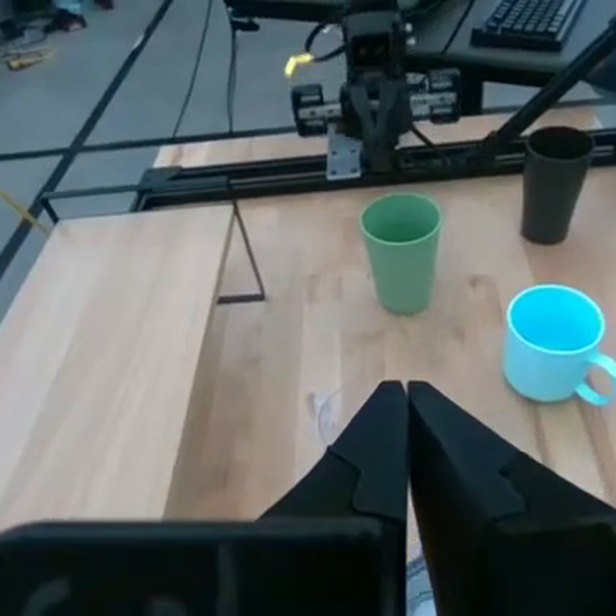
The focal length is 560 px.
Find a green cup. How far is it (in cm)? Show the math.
Location: (402, 216)
Opposite edges: (400, 194), (400, 313)
Apparent size = 313 - 194 = 119 px
Real size ≈ 13.7 cm
Depth = focal length · real size / apparent size = 560 · 13.7 / 119 = 64.5 cm
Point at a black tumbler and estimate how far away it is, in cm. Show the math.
Location: (558, 144)
Opposite edges: (553, 243), (560, 126)
Apparent size = √((560 - 553)² + (243 - 126)²) = 117 px
Real size ≈ 14.0 cm
Depth = focal length · real size / apparent size = 560 · 14.0 / 117 = 67.0 cm
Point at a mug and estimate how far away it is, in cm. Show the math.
Location: (553, 317)
Opposite edges: (561, 399), (568, 288)
Apparent size = √((568 - 561)² + (399 - 288)²) = 111 px
Real size ≈ 10.8 cm
Depth = focal length · real size / apparent size = 560 · 10.8 / 111 = 54.5 cm
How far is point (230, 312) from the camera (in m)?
0.689
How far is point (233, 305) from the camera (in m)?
0.697
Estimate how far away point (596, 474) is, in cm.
50.0
